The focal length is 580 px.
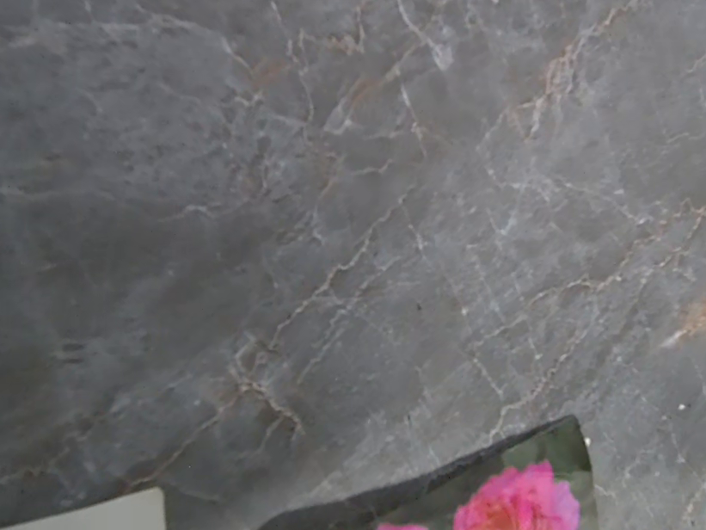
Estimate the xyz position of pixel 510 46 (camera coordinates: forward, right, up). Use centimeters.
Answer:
(15.2, 4.1, 5.2)

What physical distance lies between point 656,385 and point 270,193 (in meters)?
0.136

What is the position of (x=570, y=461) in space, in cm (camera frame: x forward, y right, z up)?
(15.2, 6.0, -5.1)

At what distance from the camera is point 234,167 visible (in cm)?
11.4

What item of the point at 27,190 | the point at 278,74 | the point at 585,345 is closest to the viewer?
the point at 27,190

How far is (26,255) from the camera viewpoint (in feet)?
0.317

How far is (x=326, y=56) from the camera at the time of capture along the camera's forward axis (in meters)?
0.126

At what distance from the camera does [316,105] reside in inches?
4.88

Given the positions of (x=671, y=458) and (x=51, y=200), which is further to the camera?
(x=671, y=458)

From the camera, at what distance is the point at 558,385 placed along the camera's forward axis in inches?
6.11

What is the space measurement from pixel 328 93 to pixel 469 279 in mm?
53

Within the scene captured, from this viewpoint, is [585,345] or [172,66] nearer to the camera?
[172,66]

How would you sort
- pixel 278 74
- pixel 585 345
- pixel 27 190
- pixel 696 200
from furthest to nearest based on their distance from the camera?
1. pixel 696 200
2. pixel 585 345
3. pixel 278 74
4. pixel 27 190

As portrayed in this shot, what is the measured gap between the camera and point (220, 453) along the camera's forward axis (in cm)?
11.0

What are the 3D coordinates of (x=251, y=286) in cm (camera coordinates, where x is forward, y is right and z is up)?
(11.5, -2.0, -0.4)

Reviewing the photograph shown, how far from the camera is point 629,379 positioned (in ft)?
0.558

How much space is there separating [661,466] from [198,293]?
154 mm

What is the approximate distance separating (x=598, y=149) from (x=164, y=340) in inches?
5.10

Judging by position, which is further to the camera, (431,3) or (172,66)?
(431,3)

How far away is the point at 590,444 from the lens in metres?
0.161

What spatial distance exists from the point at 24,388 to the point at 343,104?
0.079 metres

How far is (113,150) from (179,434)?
0.049m

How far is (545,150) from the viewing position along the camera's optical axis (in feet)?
0.513
